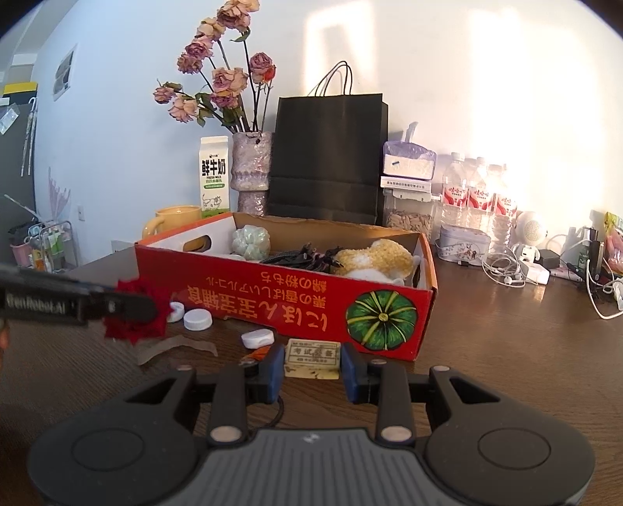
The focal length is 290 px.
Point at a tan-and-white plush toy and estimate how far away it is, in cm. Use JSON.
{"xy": [386, 255], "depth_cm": 32.3}
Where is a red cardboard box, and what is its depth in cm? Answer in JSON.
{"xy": [306, 304], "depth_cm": 25.0}
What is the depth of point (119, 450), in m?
0.043
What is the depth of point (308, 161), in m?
0.604
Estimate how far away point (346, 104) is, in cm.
53.2
